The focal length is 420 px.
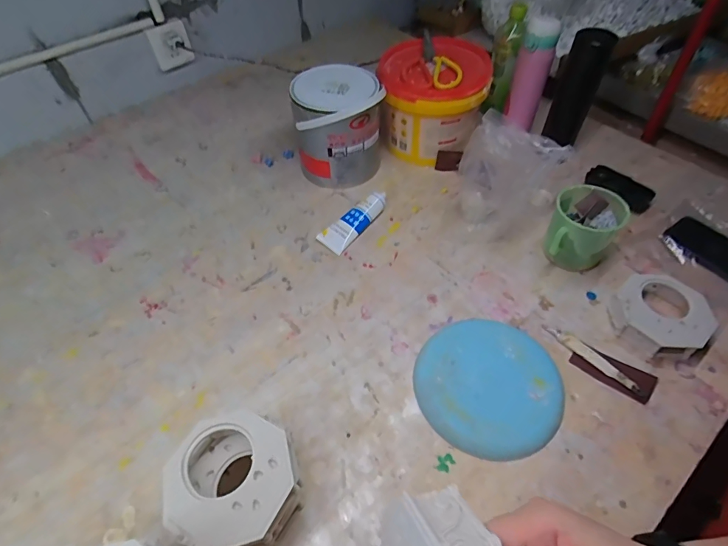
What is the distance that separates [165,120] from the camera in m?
1.00

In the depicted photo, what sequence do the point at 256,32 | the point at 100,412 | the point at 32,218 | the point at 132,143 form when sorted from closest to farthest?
the point at 100,412 → the point at 32,218 → the point at 132,143 → the point at 256,32

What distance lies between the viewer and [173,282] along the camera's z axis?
68.0cm

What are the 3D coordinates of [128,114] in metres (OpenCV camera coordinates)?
(-0.561, -0.377, 1.004)

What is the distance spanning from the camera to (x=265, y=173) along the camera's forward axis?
0.85 metres

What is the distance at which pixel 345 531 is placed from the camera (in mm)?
460

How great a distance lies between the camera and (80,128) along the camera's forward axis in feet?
3.27

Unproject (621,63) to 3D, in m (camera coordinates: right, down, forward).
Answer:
(0.602, -0.491, 0.985)

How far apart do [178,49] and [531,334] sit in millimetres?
1010

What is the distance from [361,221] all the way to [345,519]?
1.472 ft

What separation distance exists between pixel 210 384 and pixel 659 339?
0.60 metres

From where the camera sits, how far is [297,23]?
122.2cm

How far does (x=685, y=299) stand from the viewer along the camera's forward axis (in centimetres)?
62.1

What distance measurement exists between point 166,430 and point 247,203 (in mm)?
426

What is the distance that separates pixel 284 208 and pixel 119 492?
19.57 inches

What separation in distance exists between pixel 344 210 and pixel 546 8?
72.9cm

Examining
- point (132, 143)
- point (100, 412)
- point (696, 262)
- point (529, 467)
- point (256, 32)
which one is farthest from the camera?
point (256, 32)

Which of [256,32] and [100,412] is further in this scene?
[256,32]

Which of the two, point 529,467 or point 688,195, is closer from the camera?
point 529,467

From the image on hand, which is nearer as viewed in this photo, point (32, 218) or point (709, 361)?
point (709, 361)

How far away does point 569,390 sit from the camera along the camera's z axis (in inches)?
21.91

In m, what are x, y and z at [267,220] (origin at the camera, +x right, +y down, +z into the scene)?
(-0.176, -0.096, 0.768)

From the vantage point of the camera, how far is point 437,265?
0.69 m
